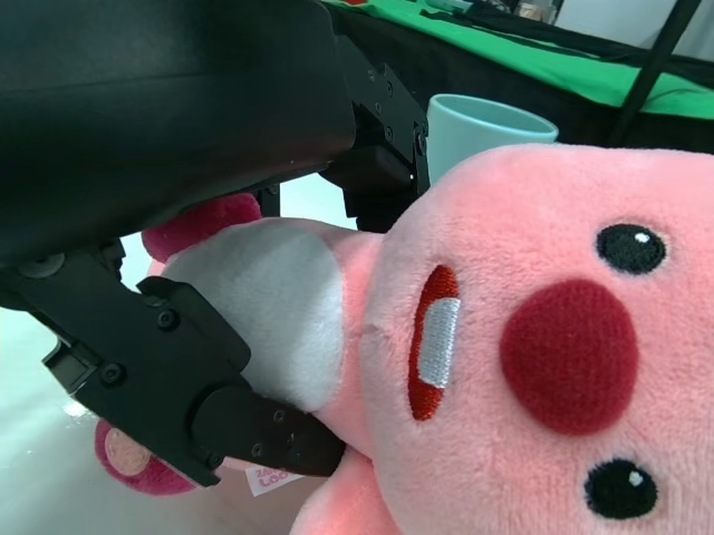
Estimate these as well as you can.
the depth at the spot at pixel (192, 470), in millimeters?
81 millimeters

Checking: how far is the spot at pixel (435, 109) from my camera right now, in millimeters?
278 millimeters

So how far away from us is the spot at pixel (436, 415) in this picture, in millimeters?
71 millimeters

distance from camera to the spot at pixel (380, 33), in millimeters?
890 millimeters

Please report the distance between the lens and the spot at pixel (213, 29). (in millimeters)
63 millimeters

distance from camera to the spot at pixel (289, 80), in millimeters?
75 millimeters

